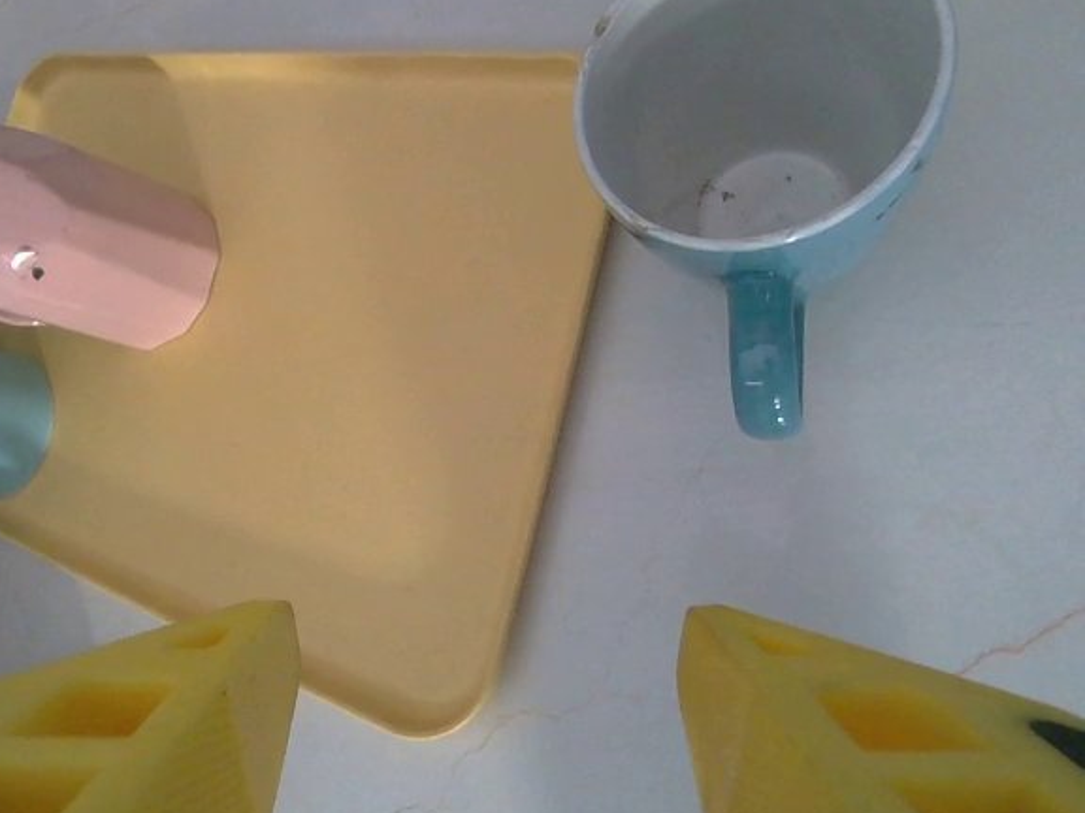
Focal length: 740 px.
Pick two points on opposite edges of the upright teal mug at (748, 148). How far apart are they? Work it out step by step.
Real size: about 7.9 cm
Opposite edges: (580, 68), (888, 214)
Size in the image = sqrt((888 - 580)^2 + (214 - 68)^2) = 341 px
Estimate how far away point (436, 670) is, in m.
0.28
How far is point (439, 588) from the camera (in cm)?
28.6
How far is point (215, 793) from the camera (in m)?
0.07
